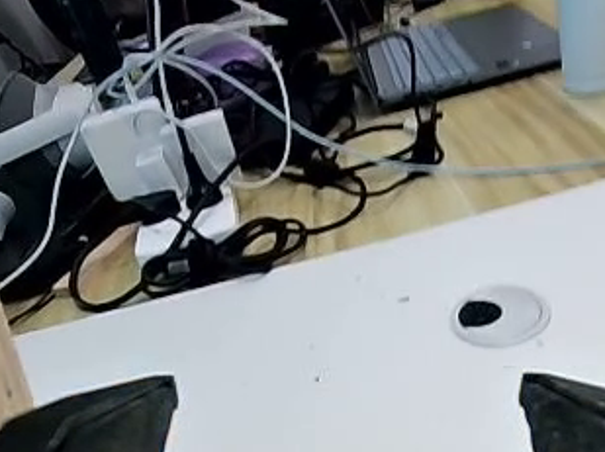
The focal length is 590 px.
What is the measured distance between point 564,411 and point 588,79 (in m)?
0.624

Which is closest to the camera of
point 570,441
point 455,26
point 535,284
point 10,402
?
point 570,441

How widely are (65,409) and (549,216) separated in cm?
41.3

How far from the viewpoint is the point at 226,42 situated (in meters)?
0.682

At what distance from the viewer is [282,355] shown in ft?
1.210

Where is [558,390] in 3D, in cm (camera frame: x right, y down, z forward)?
(3.9, 2.4, 8.5)

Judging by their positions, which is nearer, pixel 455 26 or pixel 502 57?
pixel 502 57

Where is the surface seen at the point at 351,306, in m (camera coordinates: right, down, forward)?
(0.033, 0.054, 0.398)

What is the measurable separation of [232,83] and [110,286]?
0.761 ft

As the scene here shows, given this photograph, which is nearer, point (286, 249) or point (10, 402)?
point (10, 402)

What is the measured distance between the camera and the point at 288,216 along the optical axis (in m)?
0.570

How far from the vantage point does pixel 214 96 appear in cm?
64.1

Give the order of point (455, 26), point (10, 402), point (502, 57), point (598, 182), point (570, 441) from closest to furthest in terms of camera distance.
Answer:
point (570, 441) < point (10, 402) < point (598, 182) < point (502, 57) < point (455, 26)

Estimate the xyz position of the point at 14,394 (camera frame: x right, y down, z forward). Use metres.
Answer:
(-0.082, 0.048, 0.170)

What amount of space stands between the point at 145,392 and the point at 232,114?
0.577 metres

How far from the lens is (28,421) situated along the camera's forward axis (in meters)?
0.074

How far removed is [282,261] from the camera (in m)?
0.496

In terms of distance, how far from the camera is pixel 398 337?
353 millimetres

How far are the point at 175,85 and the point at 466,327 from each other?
0.395 m

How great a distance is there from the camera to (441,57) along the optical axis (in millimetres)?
841

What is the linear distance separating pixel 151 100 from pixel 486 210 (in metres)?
0.324

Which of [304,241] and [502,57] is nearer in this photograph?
[304,241]

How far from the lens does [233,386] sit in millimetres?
354
